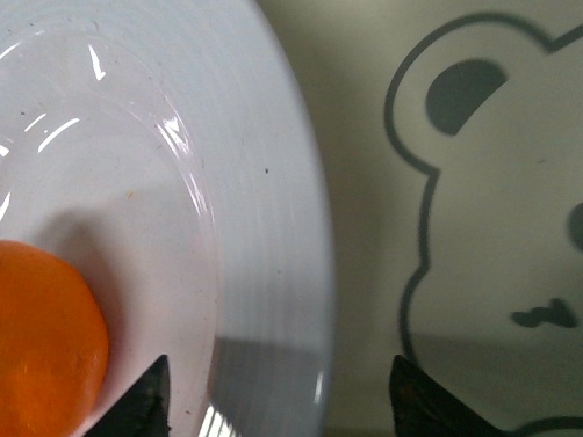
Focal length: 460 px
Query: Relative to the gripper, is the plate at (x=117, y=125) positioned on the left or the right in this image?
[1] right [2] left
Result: [2] left
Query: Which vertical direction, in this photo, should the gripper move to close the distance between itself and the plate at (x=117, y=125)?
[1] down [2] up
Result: [2] up
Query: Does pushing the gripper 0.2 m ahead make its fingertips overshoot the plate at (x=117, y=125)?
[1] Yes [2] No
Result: [1] Yes
